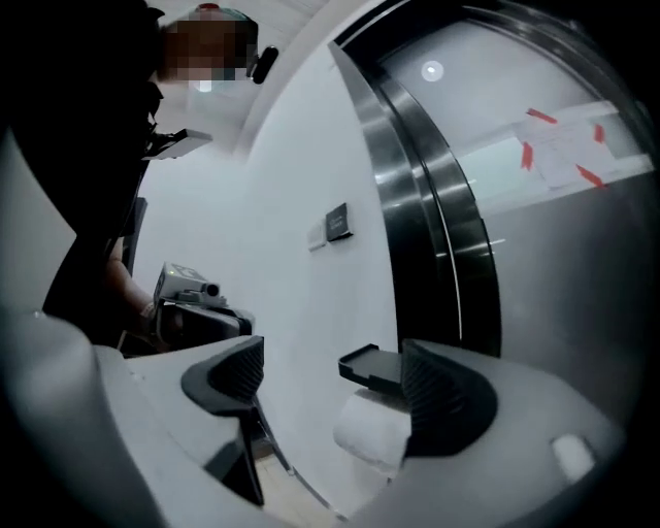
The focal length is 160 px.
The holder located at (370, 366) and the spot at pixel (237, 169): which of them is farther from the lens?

The spot at pixel (237, 169).

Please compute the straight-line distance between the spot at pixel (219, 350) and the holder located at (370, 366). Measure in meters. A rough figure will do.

0.18 m.

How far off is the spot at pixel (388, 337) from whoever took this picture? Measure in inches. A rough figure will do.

11 in.

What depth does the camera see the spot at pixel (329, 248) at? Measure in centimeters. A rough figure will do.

44 cm.

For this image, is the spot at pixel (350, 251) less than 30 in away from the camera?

Yes.

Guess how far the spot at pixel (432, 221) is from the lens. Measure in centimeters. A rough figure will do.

22 cm.

